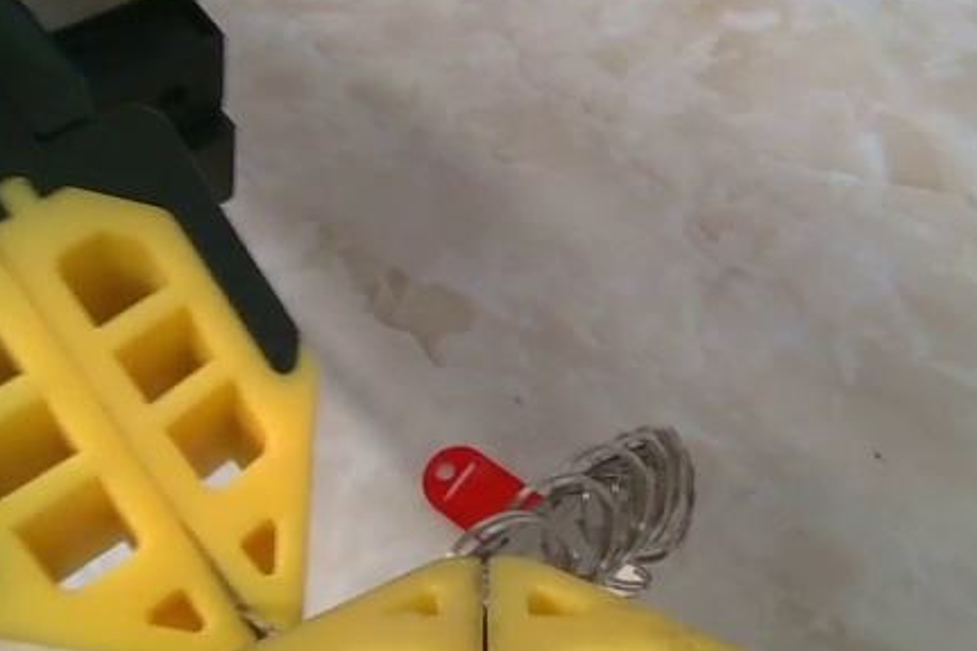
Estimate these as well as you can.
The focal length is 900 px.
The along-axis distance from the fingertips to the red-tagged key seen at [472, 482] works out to 15.0 cm.
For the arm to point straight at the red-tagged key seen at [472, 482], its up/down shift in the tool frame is 10.7 cm down.
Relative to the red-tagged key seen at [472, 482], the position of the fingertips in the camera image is lower.
